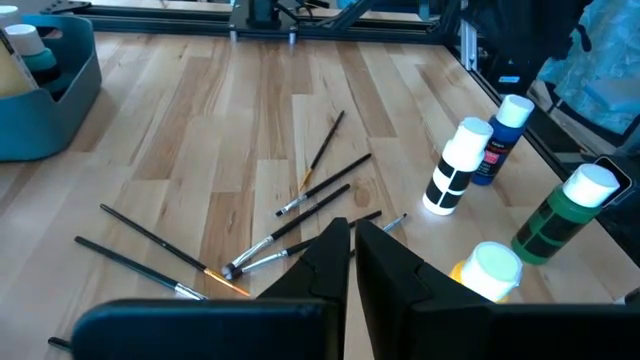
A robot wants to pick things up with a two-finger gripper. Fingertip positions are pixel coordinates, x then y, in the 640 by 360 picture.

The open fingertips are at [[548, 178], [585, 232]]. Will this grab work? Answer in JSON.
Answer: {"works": true}

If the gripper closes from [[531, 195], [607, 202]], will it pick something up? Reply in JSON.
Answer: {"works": true}

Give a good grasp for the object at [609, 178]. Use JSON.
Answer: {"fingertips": [[539, 184], [609, 227]]}

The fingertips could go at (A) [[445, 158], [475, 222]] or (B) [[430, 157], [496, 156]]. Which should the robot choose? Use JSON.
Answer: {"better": "B", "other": "finger_hits_object"}

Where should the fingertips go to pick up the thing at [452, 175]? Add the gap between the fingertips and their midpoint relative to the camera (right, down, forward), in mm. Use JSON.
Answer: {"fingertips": [[433, 143], [492, 168]], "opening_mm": 54, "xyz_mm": [126, -24, 289]}

